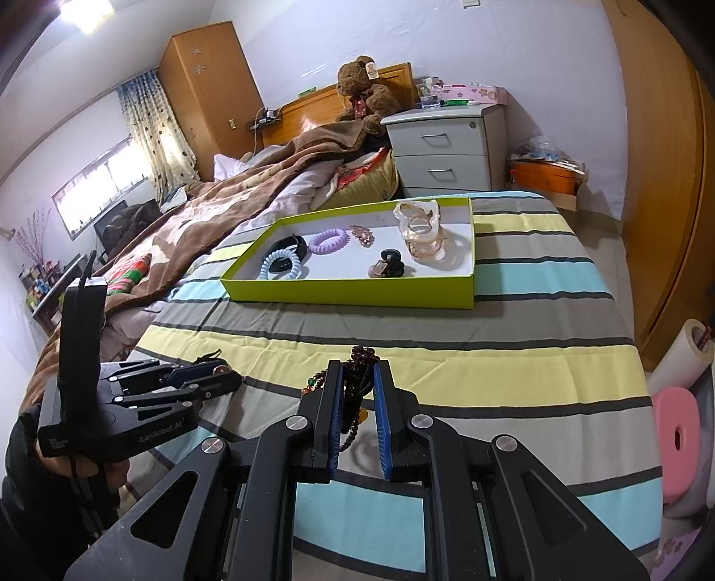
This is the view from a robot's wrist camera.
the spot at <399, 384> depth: 18 cm
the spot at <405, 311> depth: 23 cm
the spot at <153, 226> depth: 150 cm
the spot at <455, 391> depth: 16 cm
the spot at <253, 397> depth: 20 cm
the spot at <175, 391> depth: 16 cm
